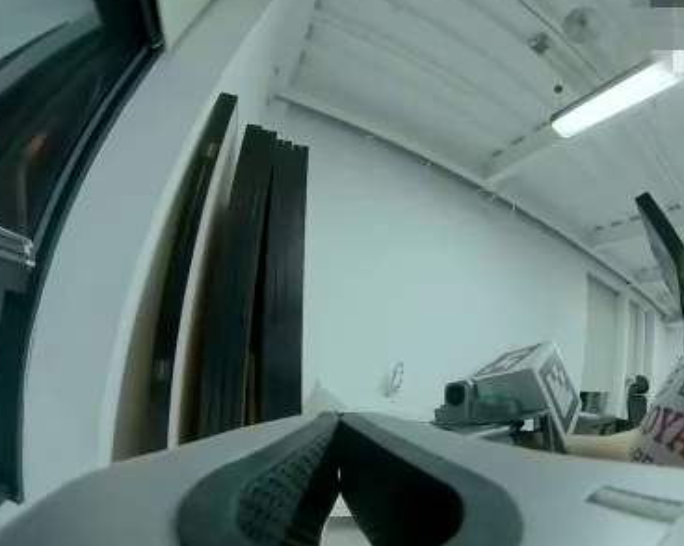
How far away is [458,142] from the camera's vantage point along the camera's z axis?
2.314 metres

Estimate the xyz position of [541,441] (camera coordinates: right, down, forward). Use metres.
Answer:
(0.127, 0.105, 0.140)

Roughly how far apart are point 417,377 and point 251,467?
2133 mm

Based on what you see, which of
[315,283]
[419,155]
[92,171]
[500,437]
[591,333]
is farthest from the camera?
[591,333]

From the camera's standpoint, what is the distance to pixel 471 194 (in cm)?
262.6

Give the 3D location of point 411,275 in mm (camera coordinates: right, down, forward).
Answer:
(545, 20, 2161)

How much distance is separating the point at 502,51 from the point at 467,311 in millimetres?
1968

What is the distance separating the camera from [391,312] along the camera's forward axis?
2026mm

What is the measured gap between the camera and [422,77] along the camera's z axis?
5.785 ft

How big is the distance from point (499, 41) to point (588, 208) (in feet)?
8.160

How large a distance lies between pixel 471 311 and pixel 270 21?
2.443m

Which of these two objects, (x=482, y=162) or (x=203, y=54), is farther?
(x=482, y=162)

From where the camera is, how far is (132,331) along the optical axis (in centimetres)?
61.9

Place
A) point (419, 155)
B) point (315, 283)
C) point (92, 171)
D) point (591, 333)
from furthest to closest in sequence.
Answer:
point (591, 333), point (419, 155), point (315, 283), point (92, 171)

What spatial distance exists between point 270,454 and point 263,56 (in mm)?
1651

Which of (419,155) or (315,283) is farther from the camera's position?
(419,155)

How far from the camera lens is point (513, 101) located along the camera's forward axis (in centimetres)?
173.8

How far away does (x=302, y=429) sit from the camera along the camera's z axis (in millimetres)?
88

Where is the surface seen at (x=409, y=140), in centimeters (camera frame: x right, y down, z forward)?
(58.8, -115.1, 227.7)

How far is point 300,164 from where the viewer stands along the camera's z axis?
0.979m

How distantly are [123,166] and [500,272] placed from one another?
2.911 m

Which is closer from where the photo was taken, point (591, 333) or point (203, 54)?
point (203, 54)

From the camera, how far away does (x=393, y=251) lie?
7.050ft
